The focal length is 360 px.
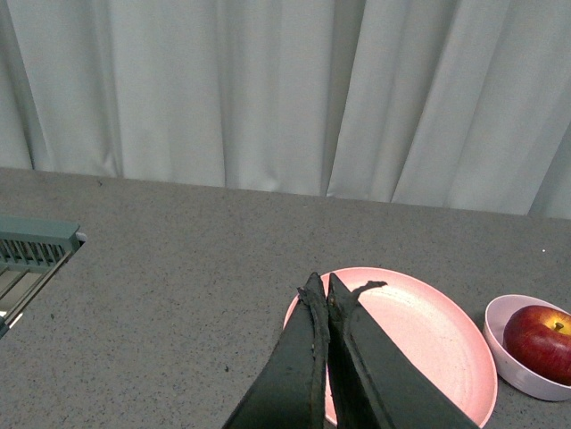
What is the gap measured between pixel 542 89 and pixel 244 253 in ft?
1.770

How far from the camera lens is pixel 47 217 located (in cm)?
60.2

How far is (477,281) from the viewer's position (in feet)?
1.730

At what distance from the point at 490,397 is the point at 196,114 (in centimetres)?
58.4

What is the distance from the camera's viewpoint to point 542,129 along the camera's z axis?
59.5 centimetres

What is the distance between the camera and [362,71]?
0.553 meters

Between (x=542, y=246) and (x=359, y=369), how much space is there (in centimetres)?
69.7

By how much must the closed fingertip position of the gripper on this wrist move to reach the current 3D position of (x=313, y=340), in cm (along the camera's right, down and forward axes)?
(-0.4, 0.6, -2.9)

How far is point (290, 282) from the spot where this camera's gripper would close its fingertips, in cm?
40.3

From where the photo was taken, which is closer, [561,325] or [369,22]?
[561,325]

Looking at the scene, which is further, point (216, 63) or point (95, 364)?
point (216, 63)

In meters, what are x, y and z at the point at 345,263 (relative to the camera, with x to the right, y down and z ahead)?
(0.092, 0.065, 0.541)

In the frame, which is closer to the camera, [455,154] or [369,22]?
[369,22]

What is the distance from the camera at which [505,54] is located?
542 mm

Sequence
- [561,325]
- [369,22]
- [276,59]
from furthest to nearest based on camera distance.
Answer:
[276,59] > [369,22] > [561,325]

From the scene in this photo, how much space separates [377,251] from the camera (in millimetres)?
569

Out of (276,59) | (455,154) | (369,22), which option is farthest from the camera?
(455,154)

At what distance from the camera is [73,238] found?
22.32 inches

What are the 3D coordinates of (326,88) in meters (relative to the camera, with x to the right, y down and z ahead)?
(0.068, -0.218, 0.587)

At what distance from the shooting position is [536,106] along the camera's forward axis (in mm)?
577

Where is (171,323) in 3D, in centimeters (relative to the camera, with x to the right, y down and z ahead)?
(-13.7, 12.5, 43.2)

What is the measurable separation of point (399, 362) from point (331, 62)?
1.913 ft

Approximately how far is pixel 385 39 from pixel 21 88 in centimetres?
64.7

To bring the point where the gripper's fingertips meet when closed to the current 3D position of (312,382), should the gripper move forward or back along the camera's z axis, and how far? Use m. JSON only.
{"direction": "back", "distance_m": 0.039}

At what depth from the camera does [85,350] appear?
1.297ft

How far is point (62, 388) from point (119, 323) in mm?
88

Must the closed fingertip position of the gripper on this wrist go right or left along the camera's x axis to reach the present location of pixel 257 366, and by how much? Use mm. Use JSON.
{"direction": "left", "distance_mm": 40}
